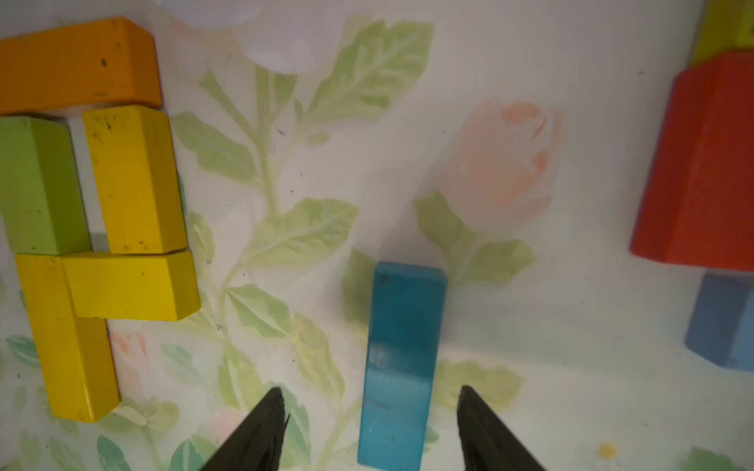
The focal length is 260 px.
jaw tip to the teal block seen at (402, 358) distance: 0.7 in
